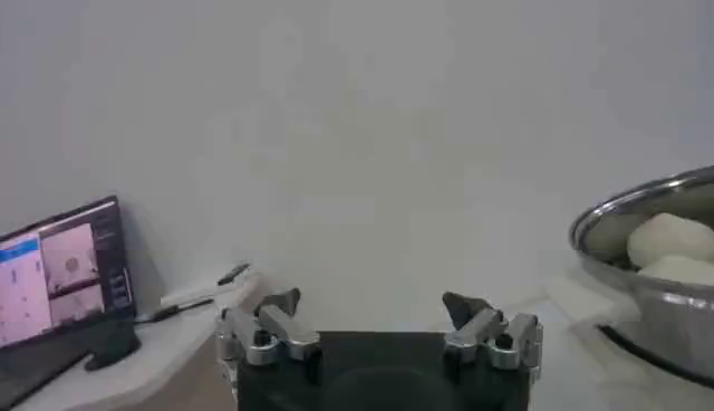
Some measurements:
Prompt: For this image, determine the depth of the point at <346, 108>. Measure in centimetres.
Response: 69.9 centimetres

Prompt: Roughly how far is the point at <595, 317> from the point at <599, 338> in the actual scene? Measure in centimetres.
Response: 6.3 centimetres

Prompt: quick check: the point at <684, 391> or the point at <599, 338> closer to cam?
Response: the point at <684, 391>

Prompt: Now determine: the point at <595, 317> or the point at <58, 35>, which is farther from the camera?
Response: the point at <58, 35>

